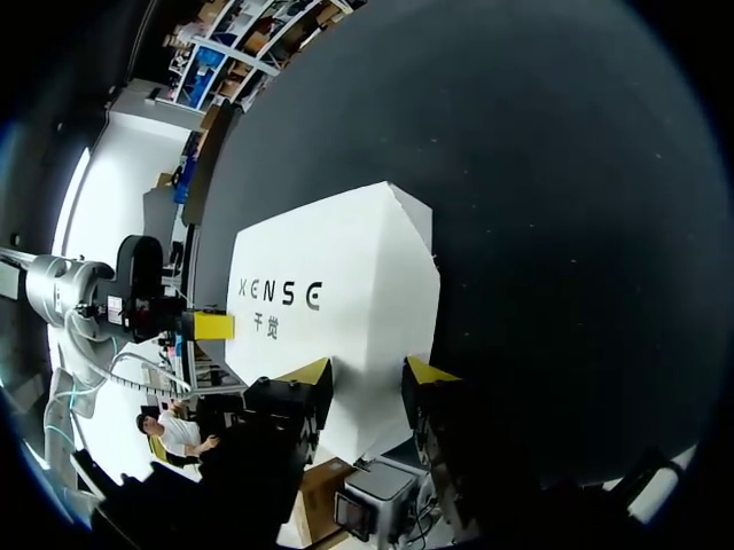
Q: how about the box at <334, 309>, is it farther than 30 cm from the camera
[1] No
[2] Yes
A: [1] No
Q: How far from the camera would you say pixel <490, 274> is?
[1] 10.8 cm
[2] 4.9 cm
A: [1] 10.8 cm
Q: Tell me the distance from the camera to pixel <204, 183>.
[1] 143.6 cm
[2] 205.2 cm
[3] 100.5 cm
A: [1] 143.6 cm
Q: For this image, determine the depth of pixel <535, 133>.
[1] 14.8 cm
[2] 23.4 cm
[3] 9.4 cm
[4] 5.9 cm
A: [3] 9.4 cm
